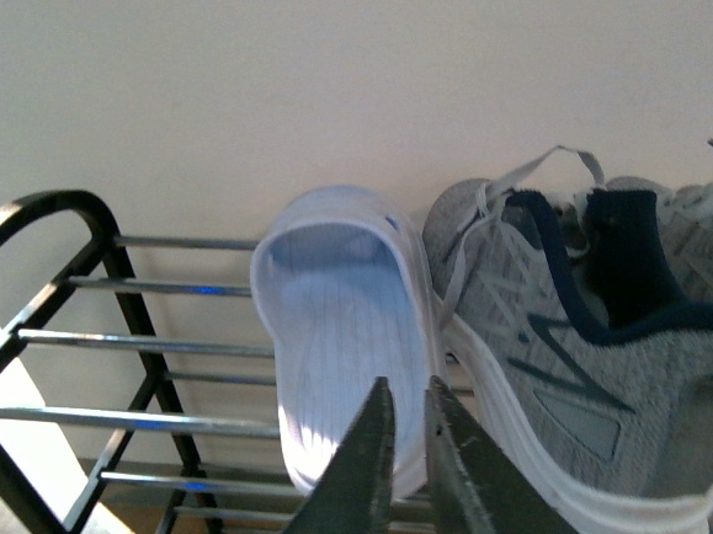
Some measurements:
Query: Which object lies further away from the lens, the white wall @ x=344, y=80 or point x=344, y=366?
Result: The white wall @ x=344, y=80.
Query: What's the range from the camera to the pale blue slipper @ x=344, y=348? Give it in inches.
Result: 9 inches.
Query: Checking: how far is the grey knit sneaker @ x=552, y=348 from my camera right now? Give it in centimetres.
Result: It's 16 centimetres away.
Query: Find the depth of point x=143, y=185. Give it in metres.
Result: 0.39 metres from the camera.
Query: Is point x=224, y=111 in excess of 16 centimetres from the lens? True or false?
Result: True.
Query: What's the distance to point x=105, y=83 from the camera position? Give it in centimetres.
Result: Looks like 34 centimetres.
